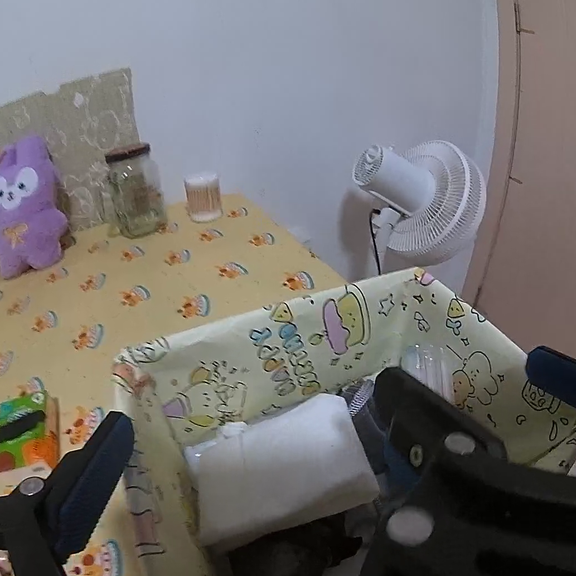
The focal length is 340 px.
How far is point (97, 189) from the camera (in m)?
0.54
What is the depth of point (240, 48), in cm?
48.2
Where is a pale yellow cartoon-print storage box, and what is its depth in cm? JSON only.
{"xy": [298, 339], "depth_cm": 19.2}
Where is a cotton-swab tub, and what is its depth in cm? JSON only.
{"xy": [202, 199], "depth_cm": 51.4}
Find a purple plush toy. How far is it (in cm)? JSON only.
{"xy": [25, 204], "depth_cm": 41.0}
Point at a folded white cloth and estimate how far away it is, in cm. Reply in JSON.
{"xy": [281, 468], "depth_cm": 15.4}
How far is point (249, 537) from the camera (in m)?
0.14
